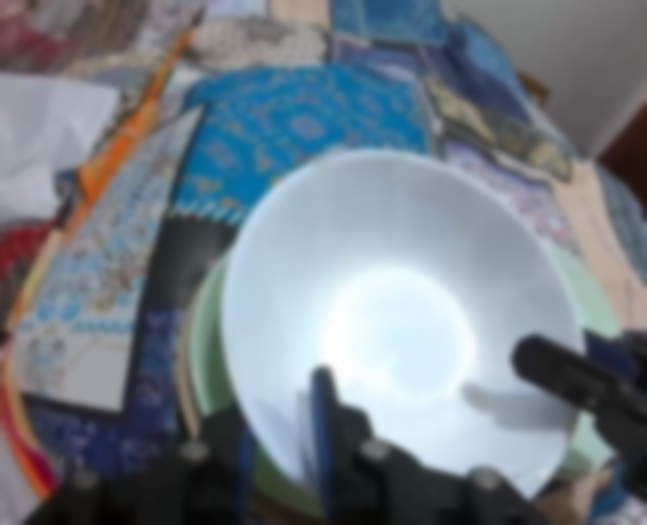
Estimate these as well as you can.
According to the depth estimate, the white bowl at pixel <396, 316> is 6 in from the camera.
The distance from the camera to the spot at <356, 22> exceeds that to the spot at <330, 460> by 23 in.
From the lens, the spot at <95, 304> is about 7 in away.
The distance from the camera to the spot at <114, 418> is 6 in.
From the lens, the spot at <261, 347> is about 4 in away.
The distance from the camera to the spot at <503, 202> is 6 in.
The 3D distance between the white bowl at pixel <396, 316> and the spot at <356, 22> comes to 29 in.
